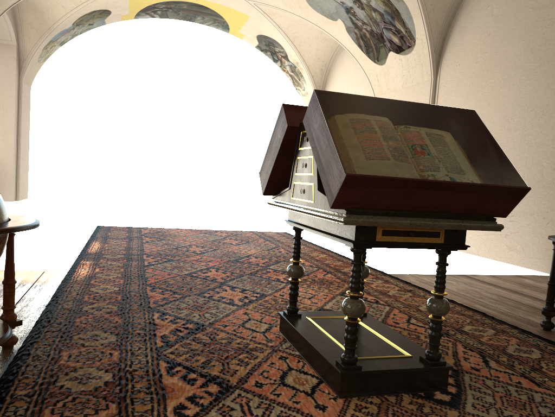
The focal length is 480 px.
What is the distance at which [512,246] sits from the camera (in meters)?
9.64

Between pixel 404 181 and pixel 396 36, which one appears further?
pixel 396 36

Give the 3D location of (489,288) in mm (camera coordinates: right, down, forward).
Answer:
(3124, 1027, 7074)

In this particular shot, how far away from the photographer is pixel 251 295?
556cm

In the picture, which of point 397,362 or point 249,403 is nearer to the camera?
point 249,403

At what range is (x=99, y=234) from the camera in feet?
32.0

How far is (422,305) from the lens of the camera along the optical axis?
560 centimetres

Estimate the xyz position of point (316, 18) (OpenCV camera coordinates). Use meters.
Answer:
(1.24, -6.30, 15.18)

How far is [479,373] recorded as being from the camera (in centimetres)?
362

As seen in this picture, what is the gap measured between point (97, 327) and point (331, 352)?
2.03 meters

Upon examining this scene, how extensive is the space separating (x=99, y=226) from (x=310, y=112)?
29.5 feet

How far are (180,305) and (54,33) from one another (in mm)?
15270

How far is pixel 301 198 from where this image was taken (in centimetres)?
354

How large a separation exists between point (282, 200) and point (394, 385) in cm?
167

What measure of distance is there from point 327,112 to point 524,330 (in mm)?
3394

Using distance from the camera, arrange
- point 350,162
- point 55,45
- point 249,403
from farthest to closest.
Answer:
1. point 55,45
2. point 249,403
3. point 350,162

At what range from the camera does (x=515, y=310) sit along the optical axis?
578cm

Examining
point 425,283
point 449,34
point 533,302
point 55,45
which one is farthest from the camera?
point 55,45

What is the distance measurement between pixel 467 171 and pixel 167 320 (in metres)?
2.89

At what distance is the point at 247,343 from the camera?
392cm

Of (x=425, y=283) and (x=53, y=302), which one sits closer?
(x=53, y=302)

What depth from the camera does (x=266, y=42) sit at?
19160 mm

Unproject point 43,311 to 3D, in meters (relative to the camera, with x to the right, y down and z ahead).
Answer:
(-2.15, 0.85, 4.41)
